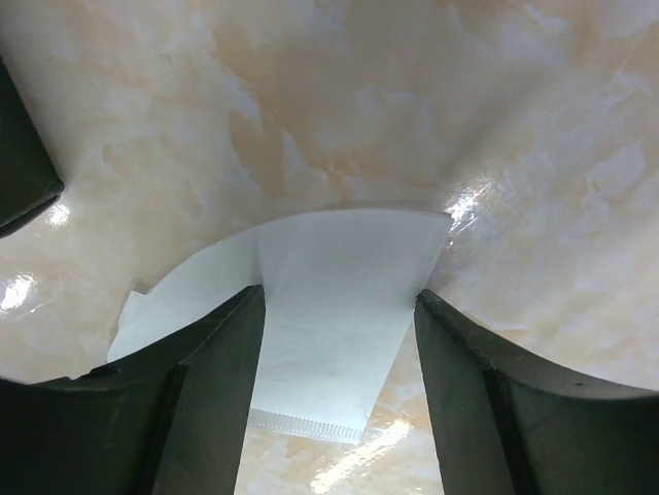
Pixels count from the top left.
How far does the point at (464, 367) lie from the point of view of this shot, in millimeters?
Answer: 87
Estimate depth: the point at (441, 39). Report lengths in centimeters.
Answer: 10.7
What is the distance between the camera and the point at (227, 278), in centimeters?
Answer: 14.7
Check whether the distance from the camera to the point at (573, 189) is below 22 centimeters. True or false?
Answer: True.
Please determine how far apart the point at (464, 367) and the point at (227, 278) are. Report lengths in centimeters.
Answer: 9.2
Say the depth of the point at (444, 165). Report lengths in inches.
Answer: 4.9
